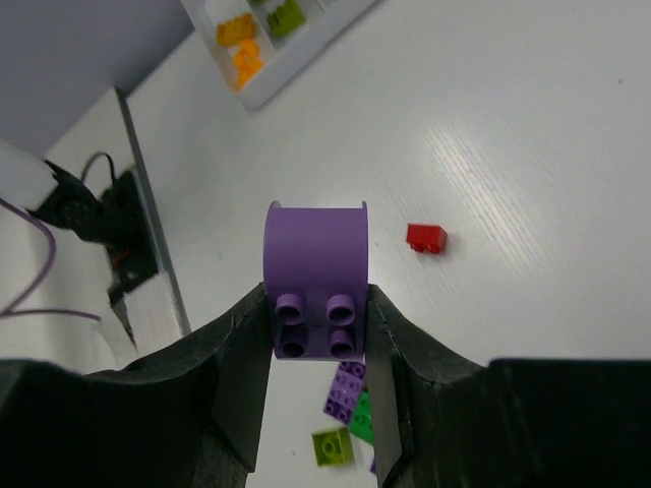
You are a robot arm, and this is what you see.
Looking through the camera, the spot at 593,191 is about 35 centimetres away.
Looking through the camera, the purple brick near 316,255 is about 12 centimetres away.
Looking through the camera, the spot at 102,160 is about 70 centimetres away.
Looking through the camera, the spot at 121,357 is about 59 centimetres away.
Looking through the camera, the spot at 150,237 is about 59 centimetres away.
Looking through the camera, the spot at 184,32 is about 70 centimetres away.
